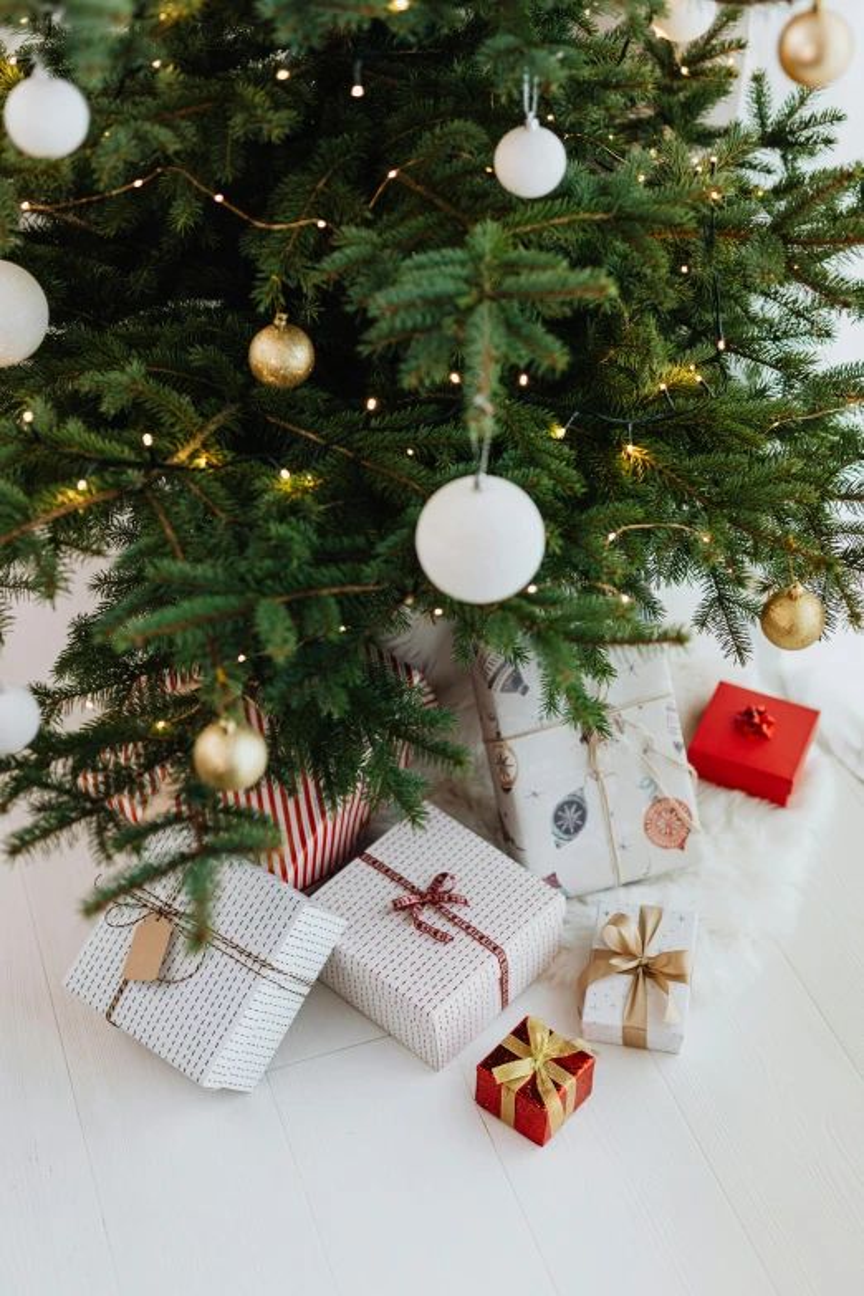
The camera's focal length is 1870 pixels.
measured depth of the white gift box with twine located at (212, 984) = 5.8 feet
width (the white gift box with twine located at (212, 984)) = 0.8 feet
